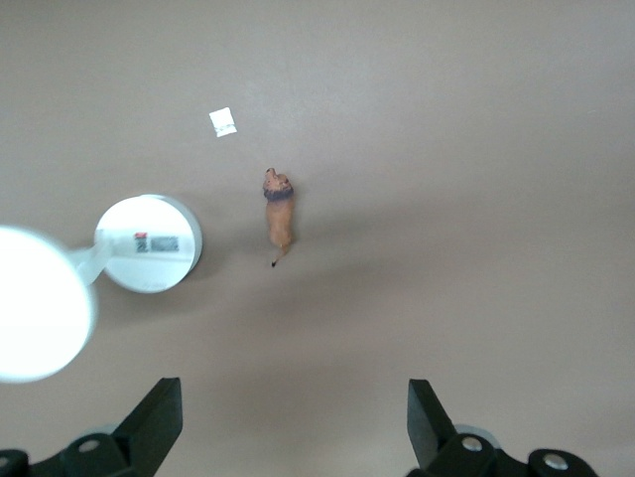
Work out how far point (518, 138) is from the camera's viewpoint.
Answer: 19.3 inches.
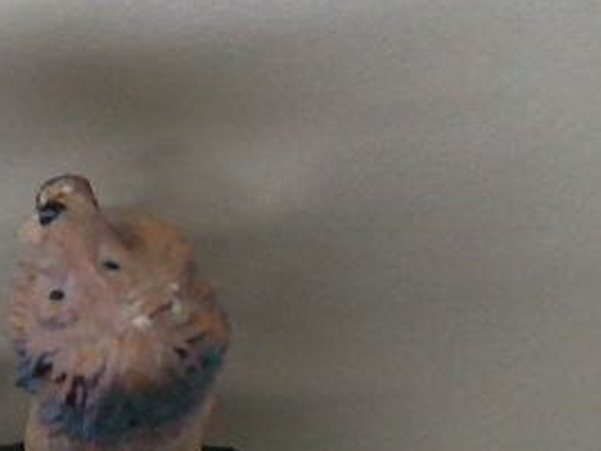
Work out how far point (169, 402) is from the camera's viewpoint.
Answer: 4.9 inches.
